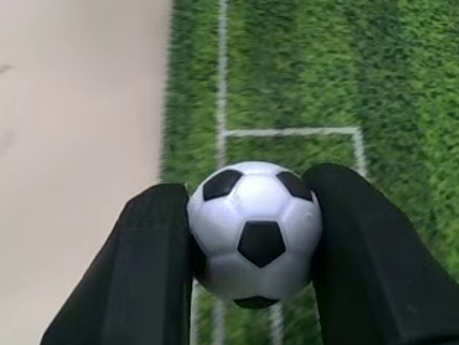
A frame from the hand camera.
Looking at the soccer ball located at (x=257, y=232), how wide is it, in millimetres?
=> approx. 18 millimetres
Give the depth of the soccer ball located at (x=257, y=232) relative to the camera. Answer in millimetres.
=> approx. 82 millimetres
